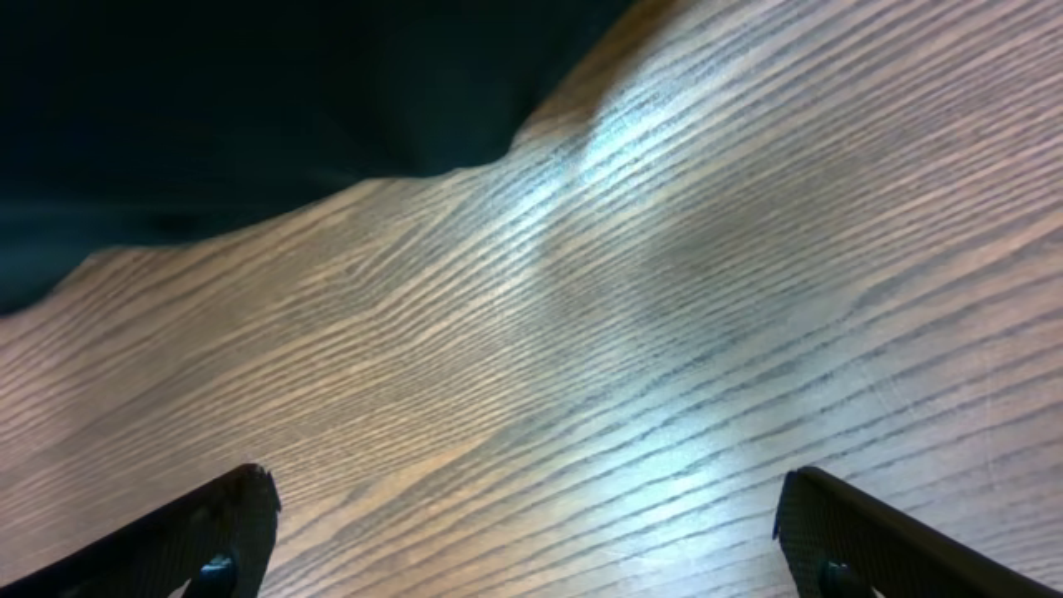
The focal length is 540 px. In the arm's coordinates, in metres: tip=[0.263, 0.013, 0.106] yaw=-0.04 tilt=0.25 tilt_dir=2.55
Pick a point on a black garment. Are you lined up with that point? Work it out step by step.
Black garment: pixel (396, 92)
Spot straight below the gripper: (595, 301)
Error right in the image ~ -0.076 m
Error up in the image ~ 0.075 m
Image right, in the arm's axes = (cos(yaw), sin(yaw)) = (cos(-0.04), sin(-0.04)) = (0.999, -0.040)
Image up, in the arm's axes = (-sin(yaw), cos(yaw)) = (0.040, 0.999)
Move = error right * image right + error up * image up = -0.076 * (0.999, -0.040) + 0.075 * (0.040, 0.999) = (-0.073, 0.078) m
Target = tip + move = (0.263, 0.013) + (-0.073, 0.078) = (0.190, 0.091) m
Distance to move = sqrt((-0.073)**2 + 0.078**2) = 0.107 m
Lined up (within 0.02 m)? 0.107 >= 0.02, so no
